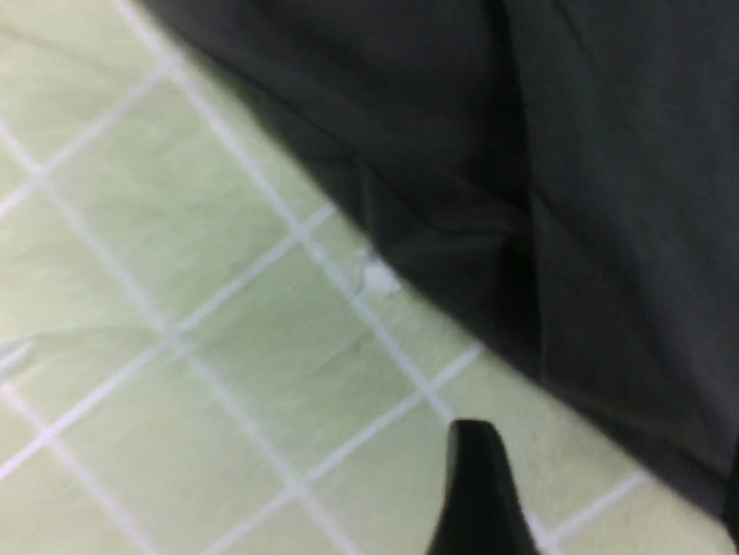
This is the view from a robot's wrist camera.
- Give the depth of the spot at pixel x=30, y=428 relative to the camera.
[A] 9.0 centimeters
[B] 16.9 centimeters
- [B] 16.9 centimeters
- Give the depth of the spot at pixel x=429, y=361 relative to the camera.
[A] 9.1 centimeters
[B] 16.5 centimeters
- [B] 16.5 centimeters
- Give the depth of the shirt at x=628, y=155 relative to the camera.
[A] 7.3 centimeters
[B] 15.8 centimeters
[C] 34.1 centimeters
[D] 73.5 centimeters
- [B] 15.8 centimeters
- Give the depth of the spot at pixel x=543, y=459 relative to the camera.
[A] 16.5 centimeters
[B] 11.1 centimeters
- [A] 16.5 centimeters
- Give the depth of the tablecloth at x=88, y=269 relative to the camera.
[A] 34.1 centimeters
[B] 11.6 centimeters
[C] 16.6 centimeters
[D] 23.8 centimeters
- [C] 16.6 centimeters
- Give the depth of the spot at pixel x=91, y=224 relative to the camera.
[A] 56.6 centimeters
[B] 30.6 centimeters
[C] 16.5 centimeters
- [C] 16.5 centimeters
